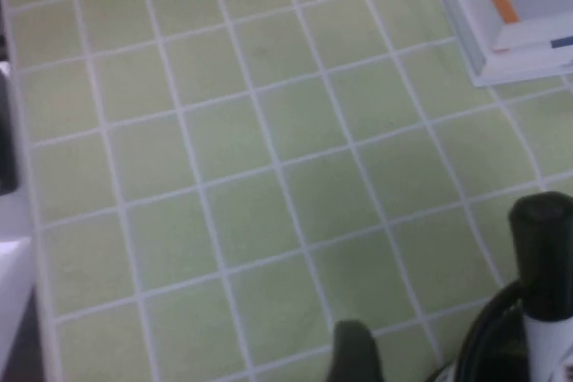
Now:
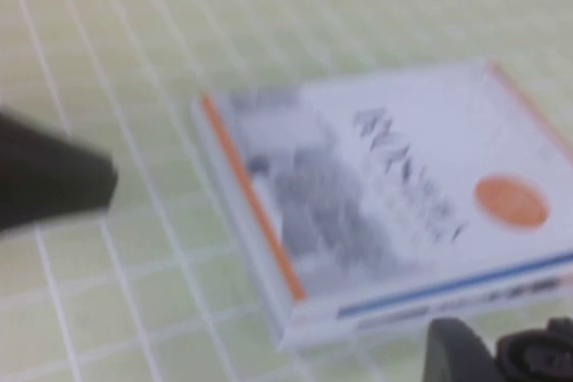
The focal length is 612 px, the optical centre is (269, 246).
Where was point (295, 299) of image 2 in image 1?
[504, 23]
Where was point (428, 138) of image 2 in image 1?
out of view
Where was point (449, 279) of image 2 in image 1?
out of view
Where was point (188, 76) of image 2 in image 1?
out of view
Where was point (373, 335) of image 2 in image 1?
out of view
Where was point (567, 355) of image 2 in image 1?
on the gripper
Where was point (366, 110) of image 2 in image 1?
out of view
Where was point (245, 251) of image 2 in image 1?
out of view
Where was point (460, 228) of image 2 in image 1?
out of view
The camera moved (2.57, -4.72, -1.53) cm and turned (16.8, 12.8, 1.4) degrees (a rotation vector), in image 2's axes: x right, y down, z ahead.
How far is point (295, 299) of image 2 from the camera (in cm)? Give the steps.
In image 1: (504, 23)
Lens distortion: small
Without the rotation = (504, 23) rotated by (-16.8, -12.8, -1.4) degrees = (345, 215)
Parallax in y = 215 - 299 = -84 px
Pixels from centre = 215 - 246 = -31 px
Depth = (focal length · move down - pixels from centre · move ahead) / parallax = (612 · (-4.72) - (-31) · (-1.53)) / (-84) = (-2888.64 - 47.43) / (-84) = -2936.07 / (-84) = 35.0 cm
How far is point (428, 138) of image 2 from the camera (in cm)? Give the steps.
In image 1: out of view, so can't triangulate
Depth ≈ 46.0 cm
